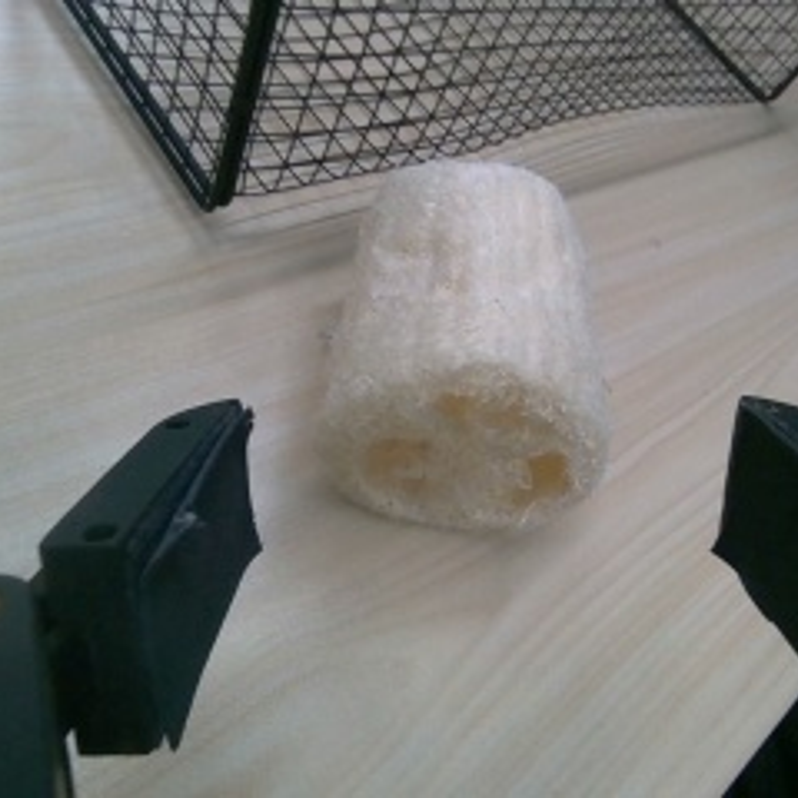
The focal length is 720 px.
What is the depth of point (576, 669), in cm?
18.7
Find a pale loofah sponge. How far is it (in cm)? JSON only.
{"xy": [463, 413], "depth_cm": 14.9}
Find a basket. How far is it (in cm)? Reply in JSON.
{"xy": [294, 94], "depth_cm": 26.0}
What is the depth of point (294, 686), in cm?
15.9
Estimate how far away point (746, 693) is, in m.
0.20
